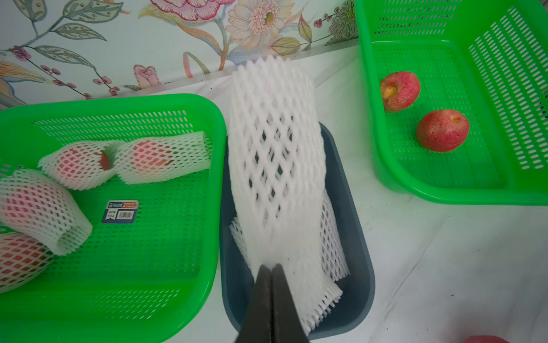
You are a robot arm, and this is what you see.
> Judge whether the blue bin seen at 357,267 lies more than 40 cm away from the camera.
No
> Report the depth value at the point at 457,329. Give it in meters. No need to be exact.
0.23 m
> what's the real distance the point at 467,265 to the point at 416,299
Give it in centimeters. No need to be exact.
8 cm
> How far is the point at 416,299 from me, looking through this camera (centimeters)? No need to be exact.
24 cm
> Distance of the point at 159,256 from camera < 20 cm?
No
